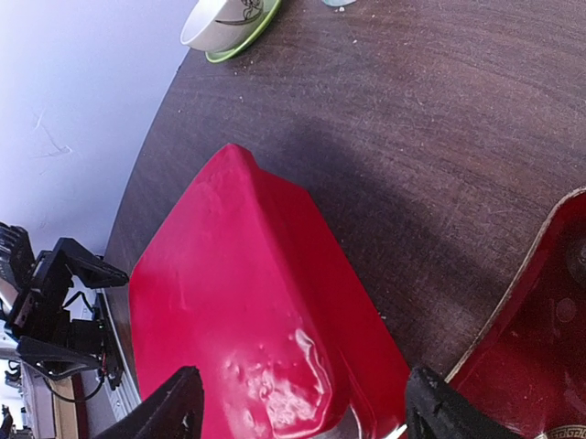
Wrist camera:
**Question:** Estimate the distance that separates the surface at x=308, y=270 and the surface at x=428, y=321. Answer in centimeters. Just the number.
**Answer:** 7.1

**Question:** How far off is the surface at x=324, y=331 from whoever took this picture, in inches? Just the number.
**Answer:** 4.5

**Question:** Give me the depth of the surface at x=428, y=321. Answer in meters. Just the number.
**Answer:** 0.148

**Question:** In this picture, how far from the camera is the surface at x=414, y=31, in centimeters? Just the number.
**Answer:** 19.0

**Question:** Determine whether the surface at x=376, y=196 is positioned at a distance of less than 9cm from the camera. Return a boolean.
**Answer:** false

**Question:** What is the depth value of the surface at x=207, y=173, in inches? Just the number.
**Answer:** 8.0

